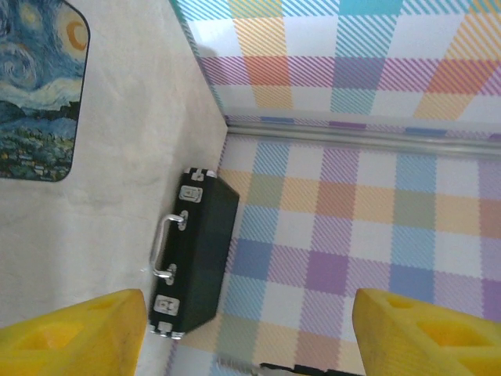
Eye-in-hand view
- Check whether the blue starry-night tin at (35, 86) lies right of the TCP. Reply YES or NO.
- NO
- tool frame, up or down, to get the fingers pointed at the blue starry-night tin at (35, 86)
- up
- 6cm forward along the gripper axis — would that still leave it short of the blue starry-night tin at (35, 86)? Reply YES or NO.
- YES
